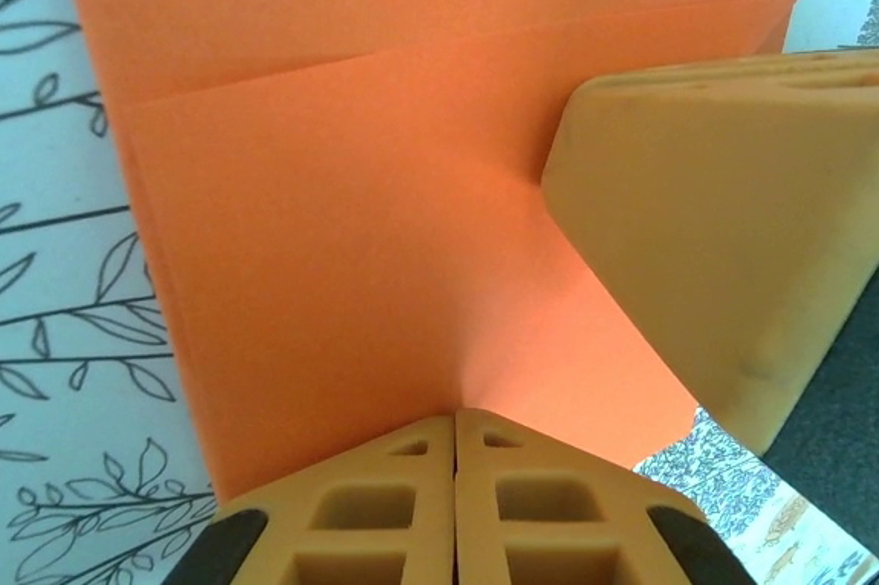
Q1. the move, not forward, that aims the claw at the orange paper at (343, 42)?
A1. 0.5 inches to the left; 2.4 inches up.

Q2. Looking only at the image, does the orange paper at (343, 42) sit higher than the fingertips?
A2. Yes.

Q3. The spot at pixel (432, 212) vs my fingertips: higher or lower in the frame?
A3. Higher.

